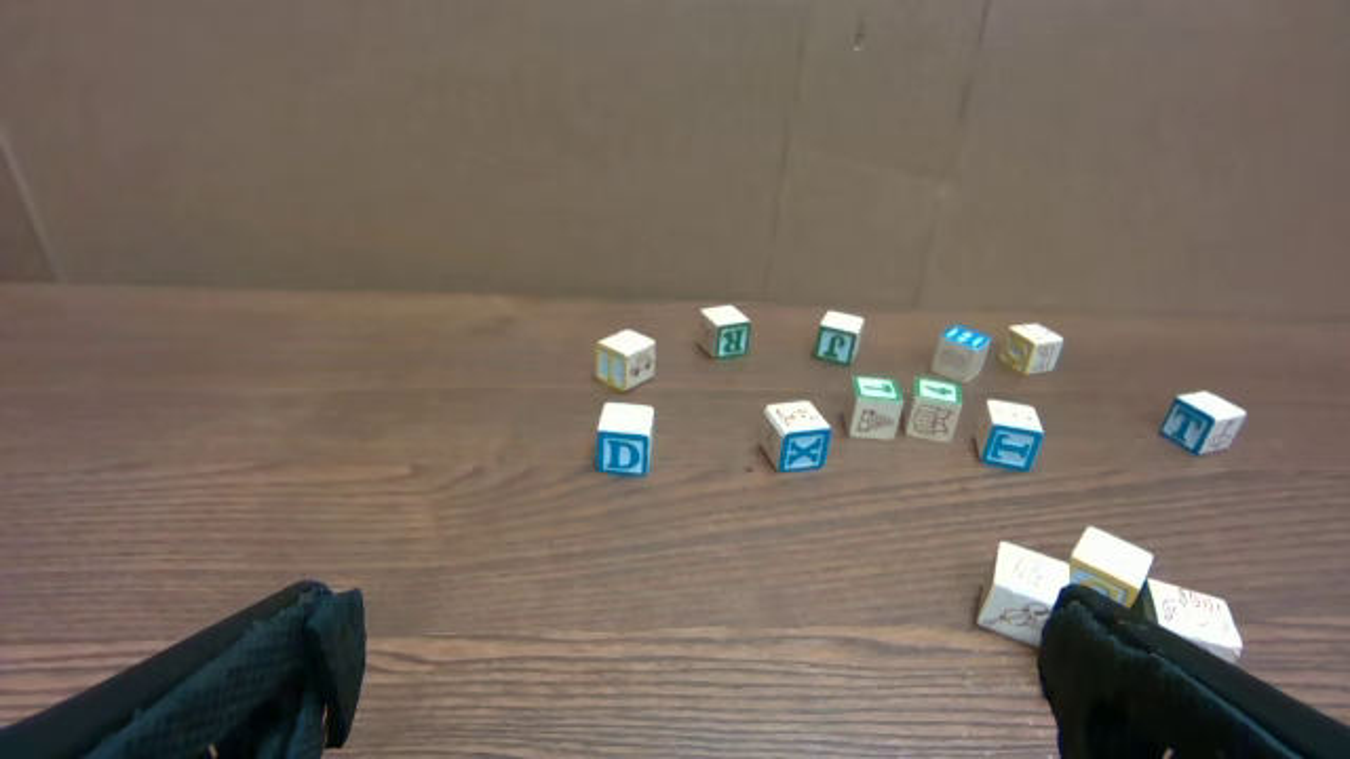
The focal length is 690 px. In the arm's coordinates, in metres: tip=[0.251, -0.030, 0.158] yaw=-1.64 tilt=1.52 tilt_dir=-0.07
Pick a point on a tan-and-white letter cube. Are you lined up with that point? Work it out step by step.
Tan-and-white letter cube: at (1028, 580)
Going straight down, the gripper lands: below the image
Offset right in the image ≈ 0.167 m
Offset up in the image ≈ 0.154 m
Image right, in the arm's axes = (cos(yaw), sin(yaw)) = (cos(-1.64), sin(-1.64)) = (-0.069, -0.998)
Image up, in the arm's axes = (-sin(yaw), cos(yaw)) = (0.998, -0.069)
Move = offset right * image right + offset up * image up = 0.167 * (-0.069, -0.998) + 0.154 * (0.998, -0.069) = (0.142, -0.177) m
New position = tip + move = (0.251, -0.030) + (0.142, -0.177) = (0.393, -0.207) m
Length of the move = sqrt(0.142^2 + (-0.177)^2) = 0.227 m
Lined up (within 0.02 m)? 0.227 >= 0.02, so no
